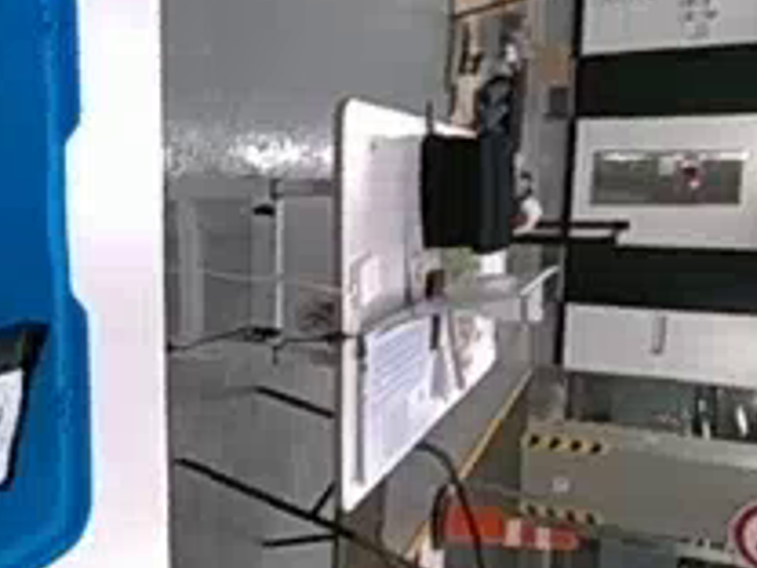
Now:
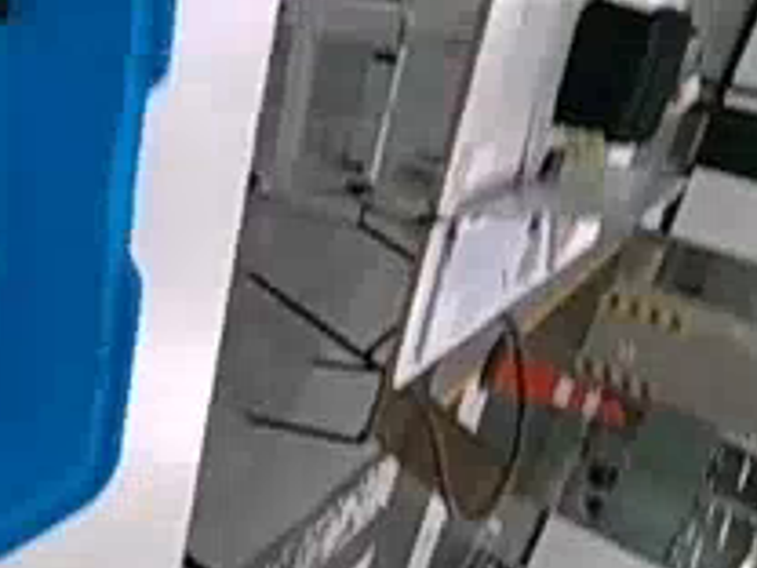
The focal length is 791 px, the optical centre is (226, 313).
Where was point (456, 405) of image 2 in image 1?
[416, 559]
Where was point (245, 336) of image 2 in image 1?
[189, 534]
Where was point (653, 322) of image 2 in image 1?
[575, 450]
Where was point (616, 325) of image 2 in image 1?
[543, 459]
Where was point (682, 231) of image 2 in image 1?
[573, 364]
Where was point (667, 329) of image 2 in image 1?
[590, 452]
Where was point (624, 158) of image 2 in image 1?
[496, 263]
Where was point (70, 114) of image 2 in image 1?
[1, 173]
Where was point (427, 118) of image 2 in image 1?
[316, 289]
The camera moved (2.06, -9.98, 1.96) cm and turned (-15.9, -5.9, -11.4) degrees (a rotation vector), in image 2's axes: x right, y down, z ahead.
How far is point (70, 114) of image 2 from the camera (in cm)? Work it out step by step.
In image 1: (1, 173)
Lens distortion: small
Corrected for the turn = (1, 173) rotated by (15.9, 5.9, 11.4) degrees = (126, -103)
Shift in y = -103 - 114 = -217 px
Pixels from centre = -103 - 313 = -416 px
Depth = (focal length * move down - pixels from centre * move ahead) / shift = (791 * (-9.98) - (-416) * 1.96) / (-217) = (-7894.18 - (-815.36)) / (-217) = -7078.82 / (-217) = 32.6 cm
